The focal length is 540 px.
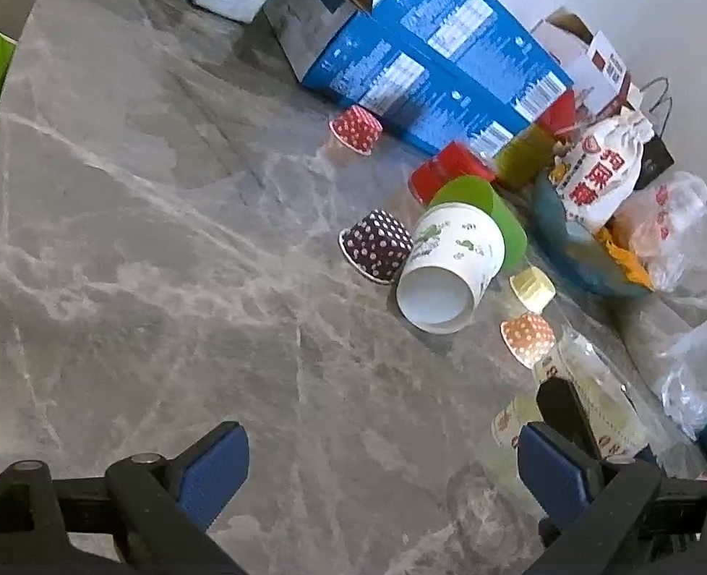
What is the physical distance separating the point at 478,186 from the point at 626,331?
0.422 m

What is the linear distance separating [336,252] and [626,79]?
2.870 ft

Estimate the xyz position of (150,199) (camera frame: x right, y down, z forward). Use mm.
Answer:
(-110, -48, 275)

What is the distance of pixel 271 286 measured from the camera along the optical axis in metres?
0.292

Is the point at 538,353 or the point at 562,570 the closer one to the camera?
the point at 562,570

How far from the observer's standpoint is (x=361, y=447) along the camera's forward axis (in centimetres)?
25.2

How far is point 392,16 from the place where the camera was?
0.505m

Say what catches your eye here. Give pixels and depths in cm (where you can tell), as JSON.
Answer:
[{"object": "grey marble table", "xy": [152, 242], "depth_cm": 25.4}, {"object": "green cup", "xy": [499, 215]}, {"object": "white leaf-print paper cup", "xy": [448, 266], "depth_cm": 33.4}]

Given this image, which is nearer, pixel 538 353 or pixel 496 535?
pixel 496 535

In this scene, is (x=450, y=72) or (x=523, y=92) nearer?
(x=450, y=72)

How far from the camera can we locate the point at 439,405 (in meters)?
0.319

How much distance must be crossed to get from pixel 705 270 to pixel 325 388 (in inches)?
29.80

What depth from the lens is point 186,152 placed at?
32.7 cm

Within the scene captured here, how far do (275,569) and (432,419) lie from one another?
0.148 meters

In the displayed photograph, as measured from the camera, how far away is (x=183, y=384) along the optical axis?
0.212m

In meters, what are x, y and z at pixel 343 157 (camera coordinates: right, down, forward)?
(-0.010, -0.120, 0.487)

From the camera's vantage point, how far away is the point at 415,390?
1.027 feet

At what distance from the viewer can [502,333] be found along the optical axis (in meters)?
0.449
